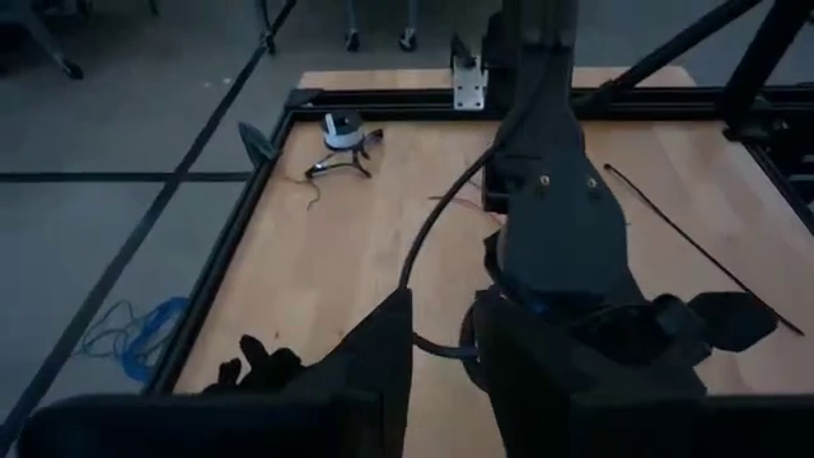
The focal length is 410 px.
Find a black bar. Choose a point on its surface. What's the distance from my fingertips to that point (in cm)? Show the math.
Where the fingertips would meet: pixel (447, 304), depth ≈ 11.0 cm
Black bar: pixel (767, 38), depth ≈ 54.9 cm
Ahead = object depth − fingertip depth = 54.9 − 11.0 = 43.9 cm
Right of the fingertips ≈ 47.2 cm
Down from the fingertips ≈ -28.0 cm
Total distance = √(ahead² + right² + down²) = √(43.9² + 47.2² + (-28.0)²) = 70.3 cm
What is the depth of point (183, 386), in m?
0.412
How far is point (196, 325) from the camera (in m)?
0.449
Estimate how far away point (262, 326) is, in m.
0.457
